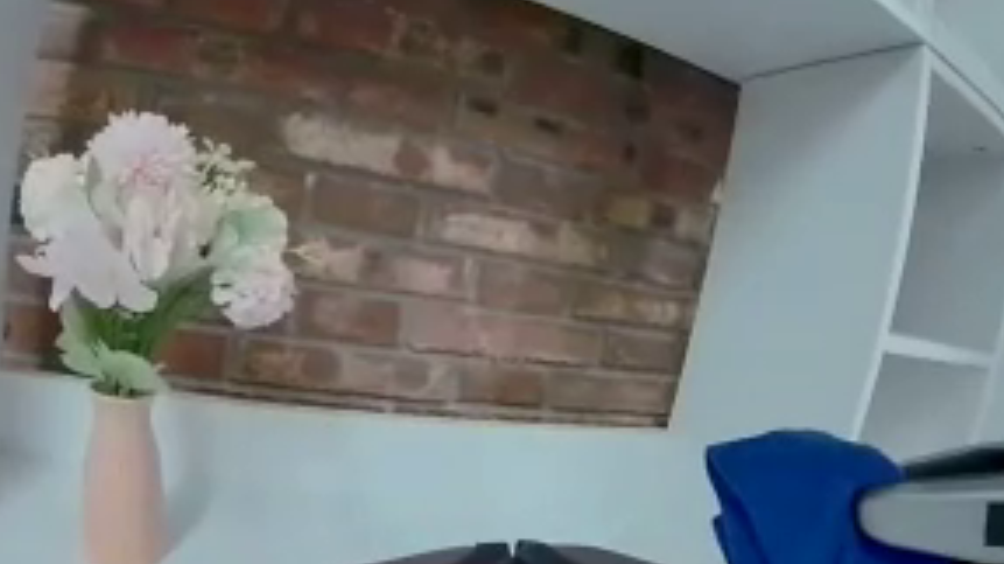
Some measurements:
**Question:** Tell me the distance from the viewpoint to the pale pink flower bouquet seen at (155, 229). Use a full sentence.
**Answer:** In this image, the depth of the pale pink flower bouquet seen at (155, 229) is roughly 217 mm.

